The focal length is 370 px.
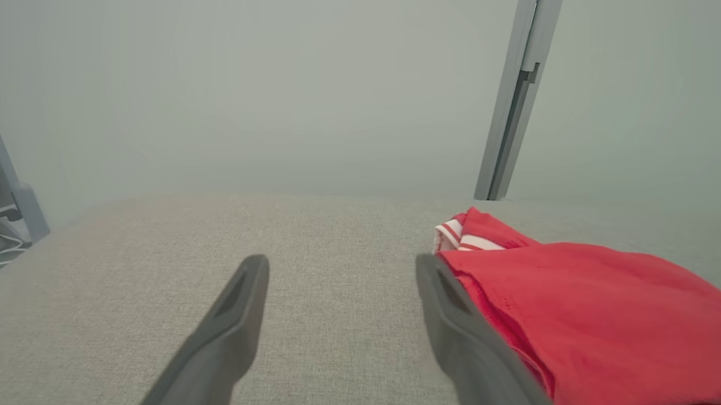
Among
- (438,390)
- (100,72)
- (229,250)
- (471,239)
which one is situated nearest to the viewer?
(438,390)

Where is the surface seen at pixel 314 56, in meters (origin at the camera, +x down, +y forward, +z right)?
(-0.242, 0.638, -0.077)

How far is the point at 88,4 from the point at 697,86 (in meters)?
1.033

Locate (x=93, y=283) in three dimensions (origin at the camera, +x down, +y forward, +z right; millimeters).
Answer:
(63, 276, -209)

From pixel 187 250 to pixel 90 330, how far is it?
0.104 metres

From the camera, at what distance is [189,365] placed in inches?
2.49

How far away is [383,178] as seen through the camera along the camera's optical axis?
0.731 m

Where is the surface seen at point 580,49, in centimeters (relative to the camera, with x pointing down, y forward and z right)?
(-25.8, 65.5, 37.2)

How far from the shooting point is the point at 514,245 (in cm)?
27.4

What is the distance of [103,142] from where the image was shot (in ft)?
2.218

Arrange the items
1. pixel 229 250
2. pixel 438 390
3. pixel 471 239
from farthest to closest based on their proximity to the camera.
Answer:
1. pixel 229 250
2. pixel 471 239
3. pixel 438 390

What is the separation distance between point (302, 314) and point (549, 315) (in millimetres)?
153

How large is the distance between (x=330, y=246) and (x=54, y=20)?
0.622 m

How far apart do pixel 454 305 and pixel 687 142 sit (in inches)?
34.65

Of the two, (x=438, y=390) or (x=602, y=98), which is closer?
(x=438, y=390)

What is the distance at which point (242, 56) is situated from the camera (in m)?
0.631

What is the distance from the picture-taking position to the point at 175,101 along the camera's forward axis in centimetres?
65.3

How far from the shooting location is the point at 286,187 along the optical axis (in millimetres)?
728

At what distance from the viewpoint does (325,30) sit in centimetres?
62.3

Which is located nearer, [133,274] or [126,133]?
[133,274]

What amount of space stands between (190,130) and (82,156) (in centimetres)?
22.1

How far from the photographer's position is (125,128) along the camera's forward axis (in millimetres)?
668

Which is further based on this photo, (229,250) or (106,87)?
(106,87)
